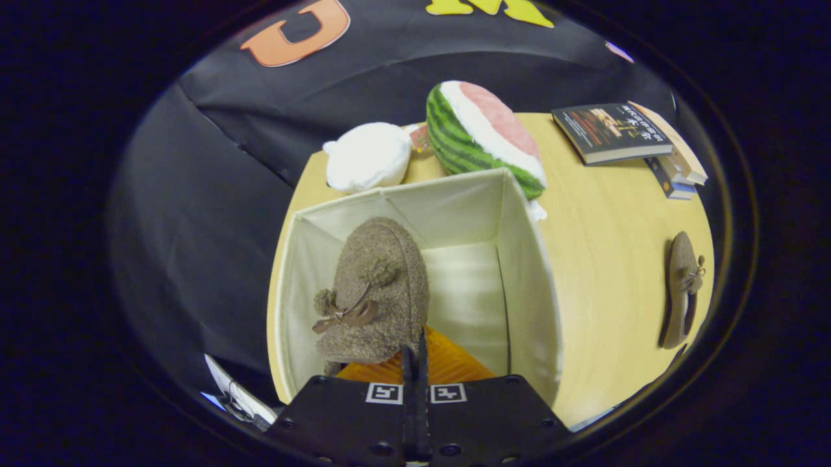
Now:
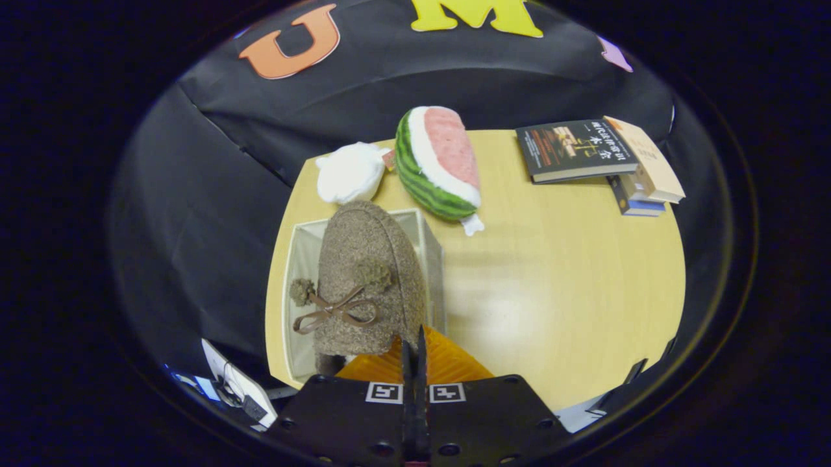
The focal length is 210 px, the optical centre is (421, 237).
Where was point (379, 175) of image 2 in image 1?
[407, 157]
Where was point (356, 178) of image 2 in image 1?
[379, 159]
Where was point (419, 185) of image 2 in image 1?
[472, 158]
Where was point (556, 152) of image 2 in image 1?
[602, 132]
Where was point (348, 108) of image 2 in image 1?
[359, 94]
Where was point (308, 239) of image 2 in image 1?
[314, 235]
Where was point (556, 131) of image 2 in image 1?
[593, 112]
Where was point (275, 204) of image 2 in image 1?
[278, 208]
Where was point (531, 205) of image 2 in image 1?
[588, 190]
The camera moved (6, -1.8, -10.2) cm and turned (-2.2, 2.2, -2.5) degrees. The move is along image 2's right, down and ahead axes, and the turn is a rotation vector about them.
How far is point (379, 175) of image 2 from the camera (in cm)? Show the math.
In image 1: (407, 157)
Lens distortion: too large to triangulate
Depth: about 41.4 cm
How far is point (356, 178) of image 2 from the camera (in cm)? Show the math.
In image 1: (379, 159)
Lens distortion: too large to triangulate
Depth: about 37.5 cm
